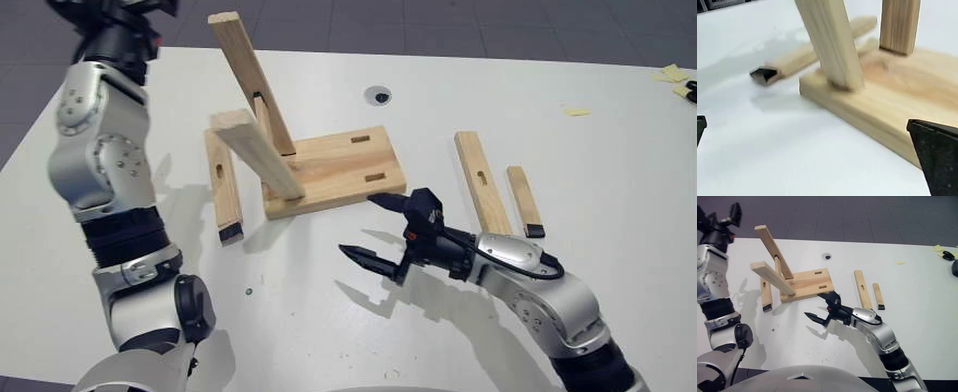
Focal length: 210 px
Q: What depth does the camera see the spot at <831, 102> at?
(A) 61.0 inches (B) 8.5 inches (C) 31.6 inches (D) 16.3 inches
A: (B)
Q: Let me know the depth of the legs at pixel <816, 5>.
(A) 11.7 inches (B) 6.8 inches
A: (B)
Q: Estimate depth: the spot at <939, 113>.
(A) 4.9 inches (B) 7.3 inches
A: (B)
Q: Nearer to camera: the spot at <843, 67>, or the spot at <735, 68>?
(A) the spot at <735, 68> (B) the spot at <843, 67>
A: (B)
